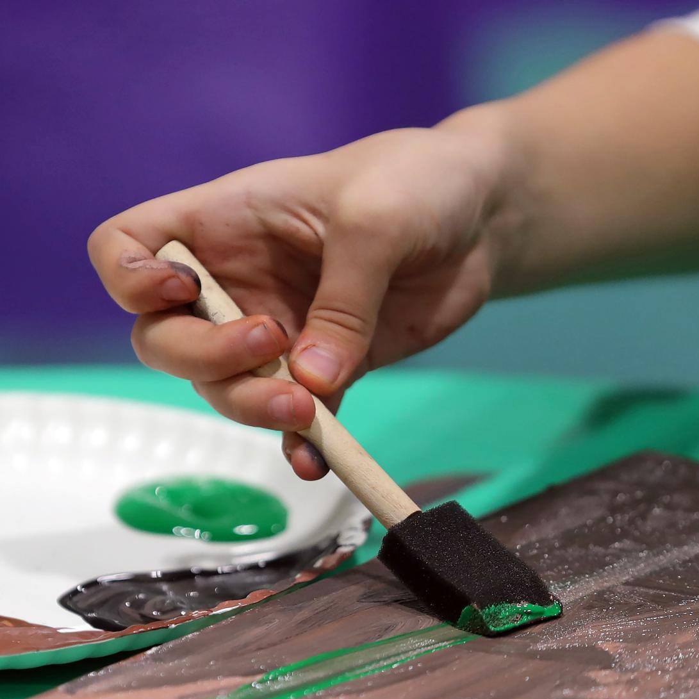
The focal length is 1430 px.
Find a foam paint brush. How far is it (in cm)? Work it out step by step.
Position in the image: (412, 533)
Edges: (156, 255), (516, 624)
Span in pixels = √((516 − 156)² + (624 − 255)²) = 516 px
Real span ≈ 13.2 cm
Distance from the camera = focal length × real span / span in pixels = 1430 × 13.2 / 516 = 36.6 cm
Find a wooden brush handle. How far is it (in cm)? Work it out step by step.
Position in the image: (323, 423)
Edges: (168, 244), (401, 519)
Span in pixels = √((401 − 168)² + (519 − 244)²) = 360 px
Real span ≈ 9.7 cm
Distance from the camera = focal length × real span / span in pixels = 1430 × 9.7 / 360 = 38.5 cm
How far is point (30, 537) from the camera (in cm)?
43.4
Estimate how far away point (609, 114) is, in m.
0.509
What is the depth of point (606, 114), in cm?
50.9
